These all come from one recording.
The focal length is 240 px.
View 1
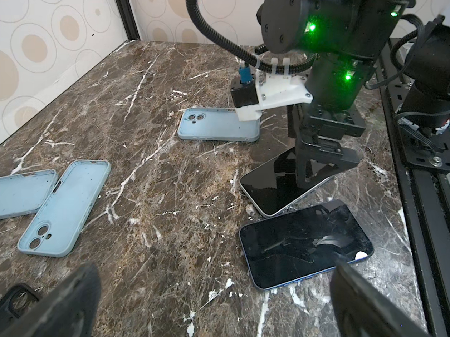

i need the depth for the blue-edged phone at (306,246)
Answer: 0.282 m.
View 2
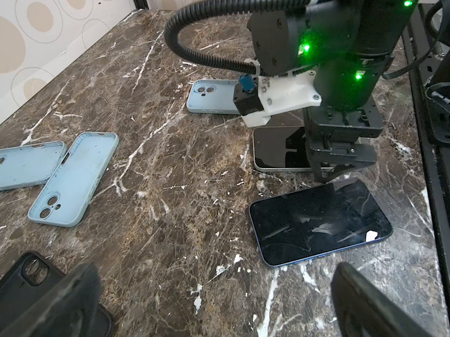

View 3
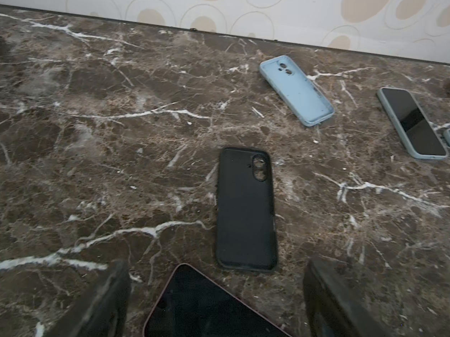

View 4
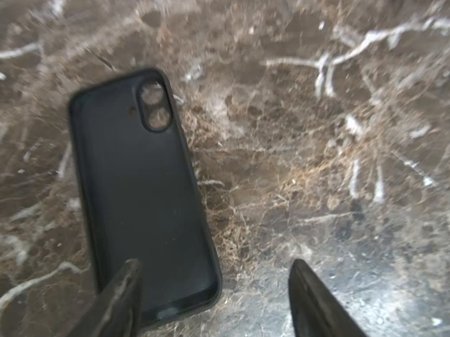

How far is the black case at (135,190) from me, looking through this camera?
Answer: 0.161 m.
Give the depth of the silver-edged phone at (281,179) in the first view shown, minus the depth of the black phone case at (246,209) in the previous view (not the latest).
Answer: 0.046 m.
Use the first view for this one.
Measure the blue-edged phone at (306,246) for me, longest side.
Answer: 0.146 m.
